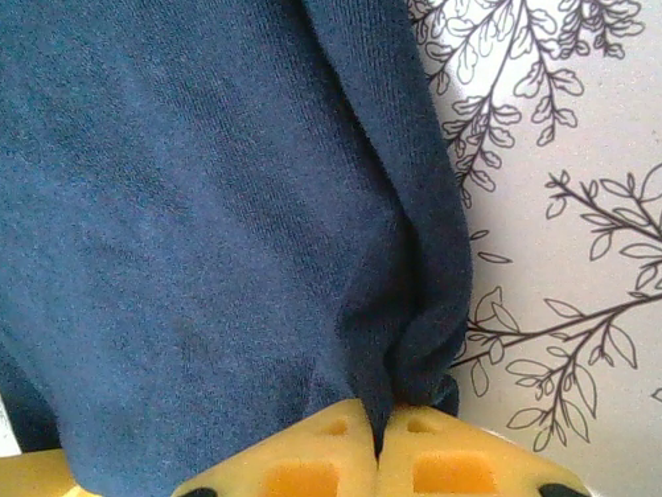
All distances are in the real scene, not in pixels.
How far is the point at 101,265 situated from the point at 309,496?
108 mm

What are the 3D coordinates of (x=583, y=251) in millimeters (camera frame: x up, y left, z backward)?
(-1, -37, -74)

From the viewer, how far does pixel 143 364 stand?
0.160m

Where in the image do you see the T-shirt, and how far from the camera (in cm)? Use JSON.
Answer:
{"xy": [167, 177], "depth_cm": 12.2}

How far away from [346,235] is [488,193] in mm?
28

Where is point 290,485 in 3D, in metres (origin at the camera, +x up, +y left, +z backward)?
(-0.033, 0.006, -0.074)

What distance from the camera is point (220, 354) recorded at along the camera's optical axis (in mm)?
135

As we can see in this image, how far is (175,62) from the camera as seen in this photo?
10.6 centimetres

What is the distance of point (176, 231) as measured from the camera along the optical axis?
0.128 m

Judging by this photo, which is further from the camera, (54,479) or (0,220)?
(54,479)

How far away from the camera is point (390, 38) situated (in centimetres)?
8.1

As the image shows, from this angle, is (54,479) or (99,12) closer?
(99,12)

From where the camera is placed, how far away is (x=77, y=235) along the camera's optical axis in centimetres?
15.7

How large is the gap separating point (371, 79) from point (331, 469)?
59 millimetres

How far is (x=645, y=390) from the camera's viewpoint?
0.073 meters

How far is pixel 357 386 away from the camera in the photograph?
3.67 inches

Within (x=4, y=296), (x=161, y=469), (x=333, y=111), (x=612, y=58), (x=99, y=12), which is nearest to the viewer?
(x=612, y=58)
